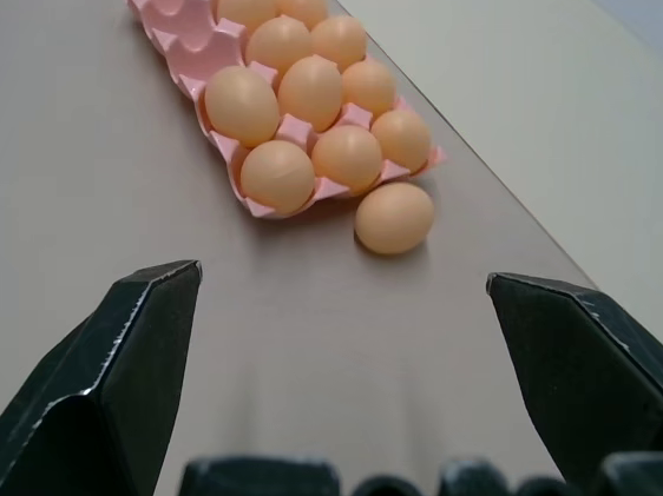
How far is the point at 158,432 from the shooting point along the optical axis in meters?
0.07

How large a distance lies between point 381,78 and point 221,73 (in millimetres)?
103

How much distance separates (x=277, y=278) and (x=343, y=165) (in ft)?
0.23

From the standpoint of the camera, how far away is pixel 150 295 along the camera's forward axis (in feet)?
0.23

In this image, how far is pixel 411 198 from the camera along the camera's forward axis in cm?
26.0

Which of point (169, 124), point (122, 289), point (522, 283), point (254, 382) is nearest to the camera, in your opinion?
point (122, 289)

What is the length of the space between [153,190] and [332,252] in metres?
0.10

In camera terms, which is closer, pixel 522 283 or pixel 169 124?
pixel 522 283

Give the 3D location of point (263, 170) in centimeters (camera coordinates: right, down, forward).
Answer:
(-3.5, -4.0, 23.6)

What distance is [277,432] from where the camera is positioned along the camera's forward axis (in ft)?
0.64

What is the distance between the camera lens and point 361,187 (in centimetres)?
26.2

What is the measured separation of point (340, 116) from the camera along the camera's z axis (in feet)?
0.95

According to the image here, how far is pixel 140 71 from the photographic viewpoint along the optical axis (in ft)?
1.01

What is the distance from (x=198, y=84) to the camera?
265mm

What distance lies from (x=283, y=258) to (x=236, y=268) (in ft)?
0.09

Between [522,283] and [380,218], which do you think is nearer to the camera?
[522,283]

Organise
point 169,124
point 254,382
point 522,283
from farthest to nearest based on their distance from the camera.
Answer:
point 169,124 → point 254,382 → point 522,283

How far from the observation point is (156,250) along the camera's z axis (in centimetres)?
23.3

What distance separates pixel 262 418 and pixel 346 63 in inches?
9.35

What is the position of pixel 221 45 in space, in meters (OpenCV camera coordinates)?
(-0.071, -0.131, 0.297)

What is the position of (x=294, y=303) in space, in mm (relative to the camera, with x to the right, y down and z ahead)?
(-19, 28, 235)

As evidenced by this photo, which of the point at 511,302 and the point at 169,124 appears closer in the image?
the point at 511,302

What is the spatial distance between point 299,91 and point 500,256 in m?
0.16
